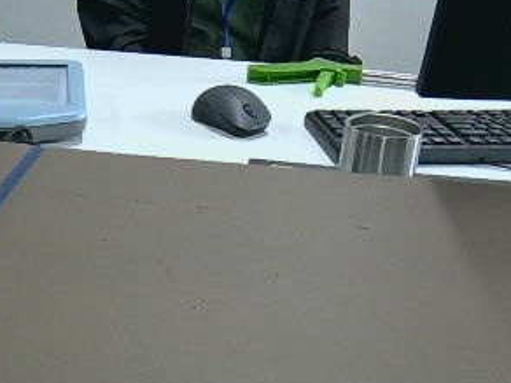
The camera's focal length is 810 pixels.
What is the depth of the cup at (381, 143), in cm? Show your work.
Physical span ≈ 5.7 cm
Edges: (341, 140), (419, 146)
Span in pixels = √((419 − 341)² + (146 − 140)²) = 78 px
Depth = focal length × physical span / span in pixels = 810 × 5.7 / 78 = 59.2 cm
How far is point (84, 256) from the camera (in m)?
0.441
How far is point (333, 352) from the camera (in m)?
0.374
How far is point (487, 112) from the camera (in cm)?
99.3
